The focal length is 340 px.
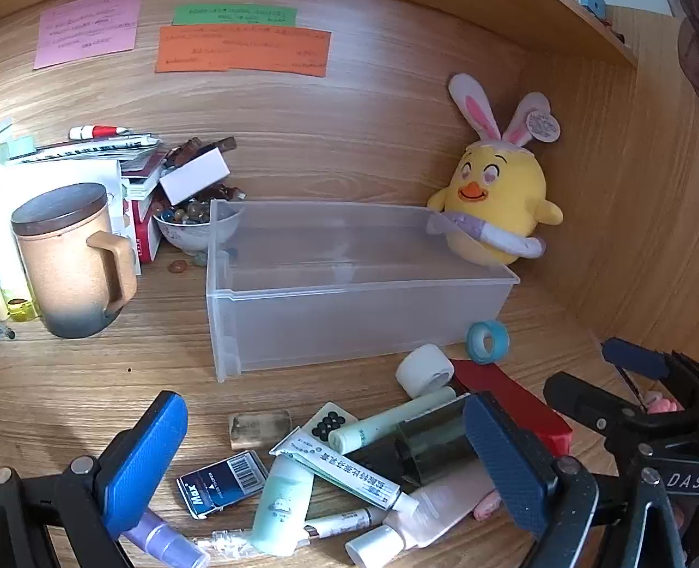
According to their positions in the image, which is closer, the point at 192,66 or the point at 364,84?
the point at 192,66

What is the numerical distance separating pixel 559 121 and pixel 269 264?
17.78 inches

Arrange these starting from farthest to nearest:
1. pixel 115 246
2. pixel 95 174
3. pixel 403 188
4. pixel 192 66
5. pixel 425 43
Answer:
pixel 403 188 > pixel 425 43 > pixel 192 66 > pixel 95 174 > pixel 115 246

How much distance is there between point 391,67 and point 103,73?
0.367 meters

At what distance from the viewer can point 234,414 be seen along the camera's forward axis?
0.620 feet

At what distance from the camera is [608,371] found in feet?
0.980

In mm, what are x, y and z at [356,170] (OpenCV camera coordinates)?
(11, -158, 450)

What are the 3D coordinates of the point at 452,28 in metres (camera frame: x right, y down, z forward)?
(0.154, -0.367, 0.360)

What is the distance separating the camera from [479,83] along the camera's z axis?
1.380 ft

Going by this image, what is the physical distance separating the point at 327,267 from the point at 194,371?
19.6 centimetres

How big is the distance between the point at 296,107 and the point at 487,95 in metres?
0.299

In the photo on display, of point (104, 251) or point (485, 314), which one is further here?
point (485, 314)

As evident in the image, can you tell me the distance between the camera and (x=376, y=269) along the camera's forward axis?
1.298ft

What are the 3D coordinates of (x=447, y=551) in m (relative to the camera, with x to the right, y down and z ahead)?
(0.059, 0.150, 0.140)

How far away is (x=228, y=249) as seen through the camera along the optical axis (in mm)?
335

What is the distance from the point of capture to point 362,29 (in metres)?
0.337

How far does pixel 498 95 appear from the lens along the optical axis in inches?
17.28

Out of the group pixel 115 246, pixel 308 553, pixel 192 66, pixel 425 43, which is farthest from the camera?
pixel 425 43

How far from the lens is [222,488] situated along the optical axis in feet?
0.486

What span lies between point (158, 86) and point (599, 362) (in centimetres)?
61.5

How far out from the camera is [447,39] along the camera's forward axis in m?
0.371

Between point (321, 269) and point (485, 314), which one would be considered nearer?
point (485, 314)

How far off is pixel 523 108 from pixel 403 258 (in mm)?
300
